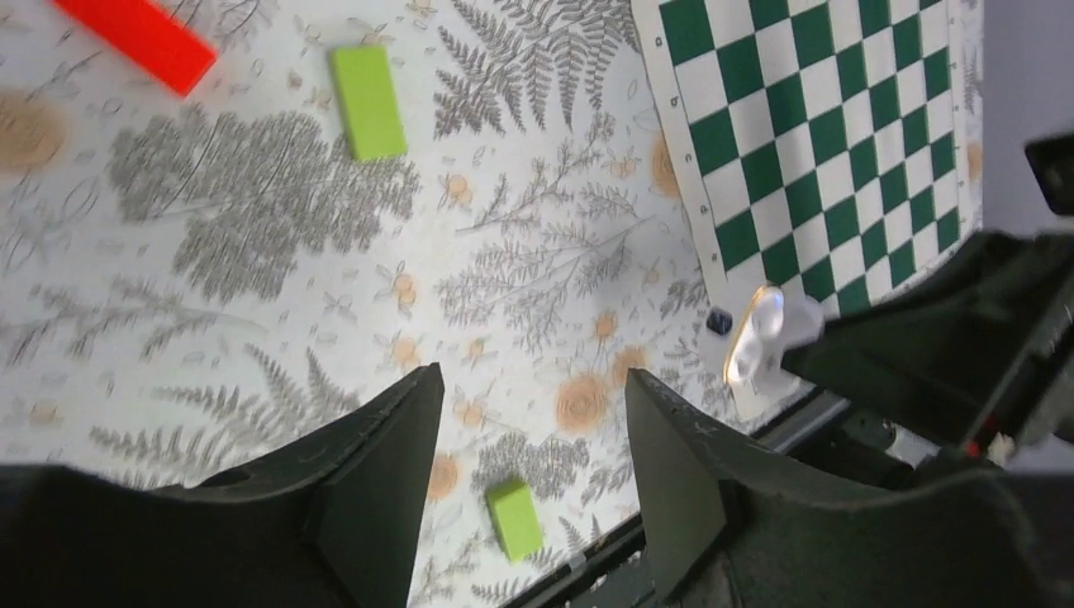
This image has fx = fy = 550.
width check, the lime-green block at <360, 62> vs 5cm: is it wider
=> No
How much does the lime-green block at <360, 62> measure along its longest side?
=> A ruler laid along the lime-green block at <360, 62> would read about 5.0cm.
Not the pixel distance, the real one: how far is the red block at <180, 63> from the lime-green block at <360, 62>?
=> The segment joining the red block at <180, 63> and the lime-green block at <360, 62> has a length of 7.2cm.
